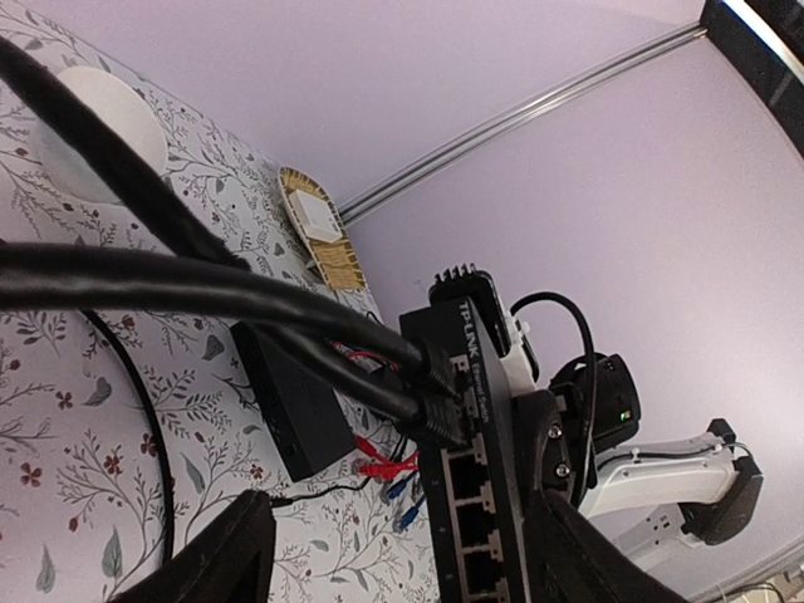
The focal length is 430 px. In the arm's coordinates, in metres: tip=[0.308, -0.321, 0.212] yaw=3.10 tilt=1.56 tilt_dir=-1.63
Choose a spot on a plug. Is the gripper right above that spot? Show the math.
Plug: at (440, 407)
Where the gripper would land: (61, 576)
Error right in the picture ≈ -0.010 m, after correcting for the viewing angle (in raw pixels, the point is right of the landing spot)
Error up in the picture ≈ 0.019 m
Picture right, in the arm's axes = (cos(yaw), sin(yaw)) = (cos(3.10), sin(3.10)) = (-0.999, 0.042)
Picture up, in the arm's axes = (-sin(yaw), cos(yaw)) = (-0.042, -0.999)
Move = error right * picture right + error up * picture up = -0.010 * (-0.999, 0.042) + 0.019 * (-0.042, -0.999) = (0.009, -0.019) m
New position = tip + move = (0.308, -0.321) + (0.009, -0.019) = (0.317, -0.340) m
Length of the move = sqrt(0.009^2 + (-0.019)^2) = 0.021 m
Lined up (within 0.02 m)? 0.021 >= 0.02, so no
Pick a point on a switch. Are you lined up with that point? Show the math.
Switch: at (484, 520)
Where the gripper would land: (61, 576)
Error right in the picture ≈ 0.029 m
Error up in the picture ≈ 0.008 m
Picture right, in the arm's axes = (cos(yaw), sin(yaw)) = (cos(3.10), sin(3.10)) = (-0.999, 0.042)
Picture up, in the arm's axes = (-sin(yaw), cos(yaw)) = (-0.042, -0.999)
Move = error right * picture right + error up * picture up = 0.029 * (-0.999, 0.042) + 0.008 * (-0.042, -0.999) = (-0.029, -0.007) m
New position = tip + move = (0.308, -0.321) + (-0.029, -0.007) = (0.279, -0.328) m
Length of the move = sqrt((-0.029)^2 + (-0.007)^2) = 0.030 m
Lined up (within 0.02 m)? 0.030 >= 0.02, so no
